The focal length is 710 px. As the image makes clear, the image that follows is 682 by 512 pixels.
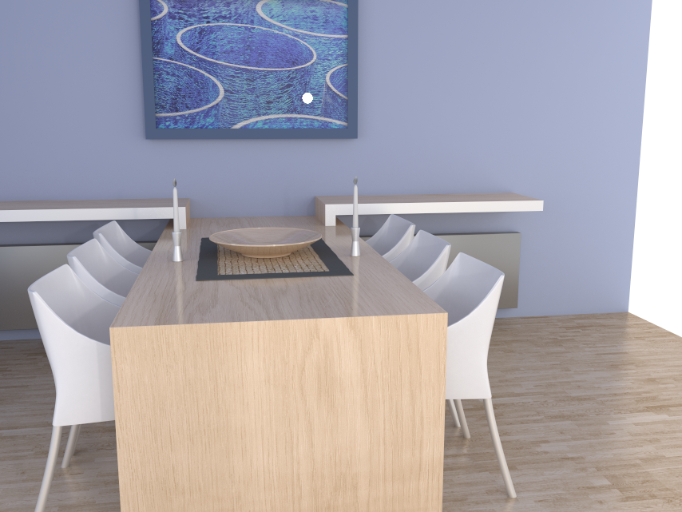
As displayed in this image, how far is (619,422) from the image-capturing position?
3.10 meters

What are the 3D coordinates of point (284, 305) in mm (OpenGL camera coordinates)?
(-180, -158, -2264)

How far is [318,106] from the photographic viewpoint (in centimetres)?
424

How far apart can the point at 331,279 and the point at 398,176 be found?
6.47ft

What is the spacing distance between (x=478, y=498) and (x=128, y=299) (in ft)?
4.54

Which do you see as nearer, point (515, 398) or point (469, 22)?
point (515, 398)

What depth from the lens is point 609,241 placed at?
4786 millimetres

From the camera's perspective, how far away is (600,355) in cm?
400

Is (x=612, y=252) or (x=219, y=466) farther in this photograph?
(x=612, y=252)

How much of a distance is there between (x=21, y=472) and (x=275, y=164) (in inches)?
90.5

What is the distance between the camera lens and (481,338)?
7.84ft

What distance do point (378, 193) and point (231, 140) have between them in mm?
963

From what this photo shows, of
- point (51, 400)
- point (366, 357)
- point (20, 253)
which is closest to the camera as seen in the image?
point (366, 357)

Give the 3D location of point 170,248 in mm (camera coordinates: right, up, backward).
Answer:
(-792, 37, -3291)

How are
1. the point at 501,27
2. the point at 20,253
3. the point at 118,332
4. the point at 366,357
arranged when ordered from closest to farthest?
the point at 118,332 → the point at 366,357 → the point at 20,253 → the point at 501,27

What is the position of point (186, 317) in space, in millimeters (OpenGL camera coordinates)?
(-464, -185, -2128)

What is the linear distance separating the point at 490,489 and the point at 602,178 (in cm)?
281

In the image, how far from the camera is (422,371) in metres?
2.20

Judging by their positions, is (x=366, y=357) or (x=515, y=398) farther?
(x=515, y=398)

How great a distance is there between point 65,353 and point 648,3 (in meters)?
4.13

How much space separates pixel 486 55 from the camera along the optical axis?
14.5ft

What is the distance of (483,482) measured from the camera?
2.59 metres

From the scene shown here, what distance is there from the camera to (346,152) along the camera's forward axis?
4.39 meters
